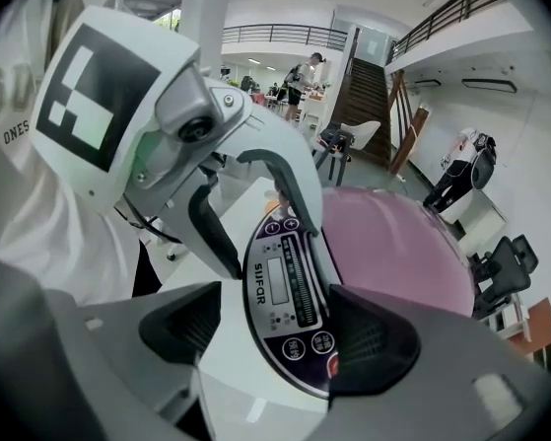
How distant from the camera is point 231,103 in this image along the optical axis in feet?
0.253

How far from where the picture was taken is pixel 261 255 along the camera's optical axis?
0.139m

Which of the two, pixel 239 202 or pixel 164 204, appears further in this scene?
pixel 239 202

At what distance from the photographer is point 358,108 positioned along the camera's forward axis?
263.7cm

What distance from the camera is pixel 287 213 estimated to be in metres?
0.168

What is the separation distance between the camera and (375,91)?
263.0cm

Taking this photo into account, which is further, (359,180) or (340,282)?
(359,180)

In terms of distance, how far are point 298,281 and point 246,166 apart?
1677 millimetres

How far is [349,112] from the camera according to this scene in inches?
104.23

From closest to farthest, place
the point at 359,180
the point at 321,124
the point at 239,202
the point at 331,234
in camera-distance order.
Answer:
the point at 331,234
the point at 239,202
the point at 359,180
the point at 321,124

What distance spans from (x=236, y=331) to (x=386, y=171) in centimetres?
327.2

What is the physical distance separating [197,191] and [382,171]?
10.335 feet

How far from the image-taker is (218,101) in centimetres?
7.3

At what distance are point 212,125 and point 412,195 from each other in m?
2.953

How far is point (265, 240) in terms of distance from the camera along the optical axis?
0.149m

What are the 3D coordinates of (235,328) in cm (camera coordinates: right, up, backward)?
(-7.8, -20.8, -24.8)

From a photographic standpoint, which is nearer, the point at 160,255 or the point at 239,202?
the point at 239,202

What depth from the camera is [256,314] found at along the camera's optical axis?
0.348 ft

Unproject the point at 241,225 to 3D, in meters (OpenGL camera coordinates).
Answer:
(-0.101, -0.015, -0.426)

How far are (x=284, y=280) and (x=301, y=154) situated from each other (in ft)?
0.339

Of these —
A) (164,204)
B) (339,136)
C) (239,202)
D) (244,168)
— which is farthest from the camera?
(244,168)

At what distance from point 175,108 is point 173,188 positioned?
0.203ft

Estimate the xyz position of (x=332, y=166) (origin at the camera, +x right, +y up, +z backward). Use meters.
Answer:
(0.644, 0.606, -1.536)
